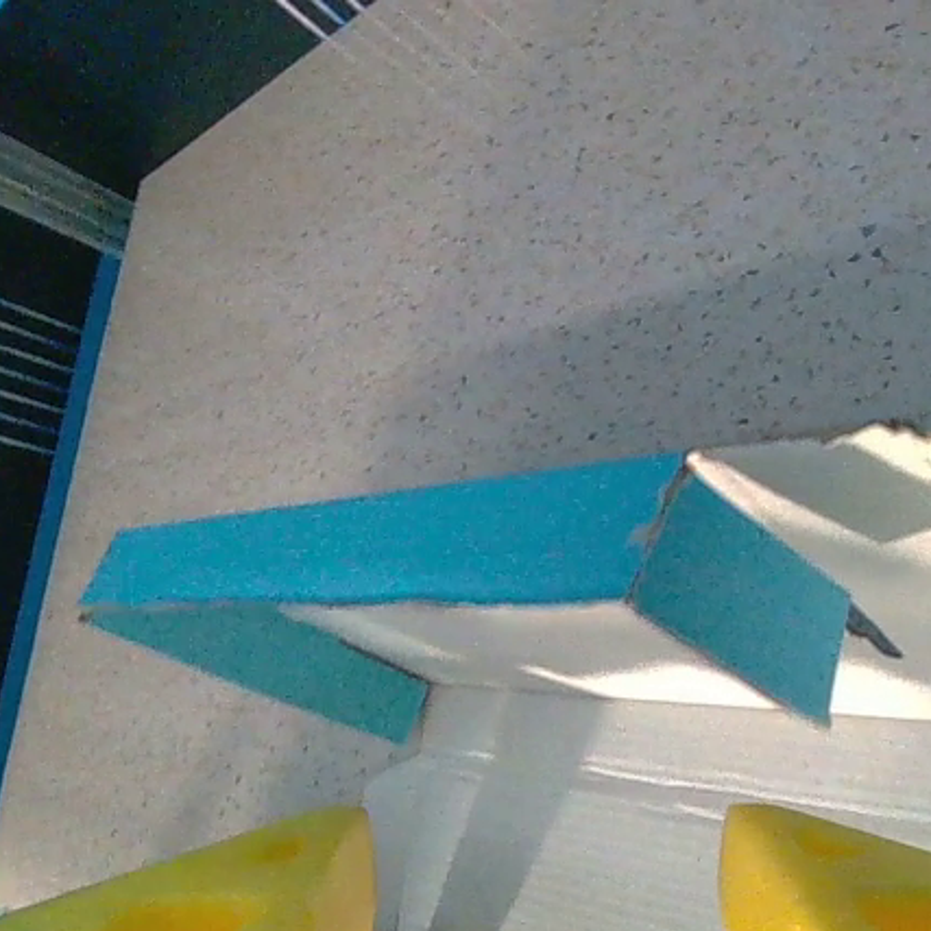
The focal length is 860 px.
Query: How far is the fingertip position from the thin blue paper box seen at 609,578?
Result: 1.5 inches
